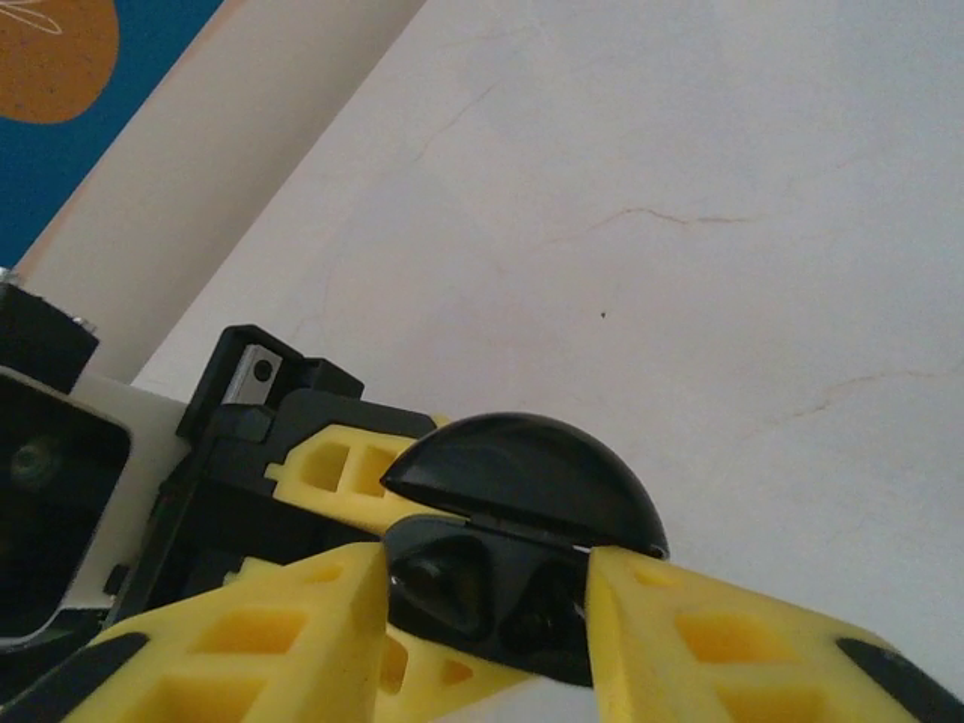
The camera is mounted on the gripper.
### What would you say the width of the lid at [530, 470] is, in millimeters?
roughly 17 mm

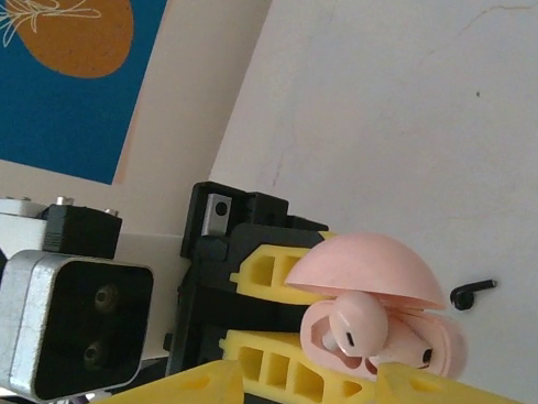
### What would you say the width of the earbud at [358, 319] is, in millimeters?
roughly 15 mm

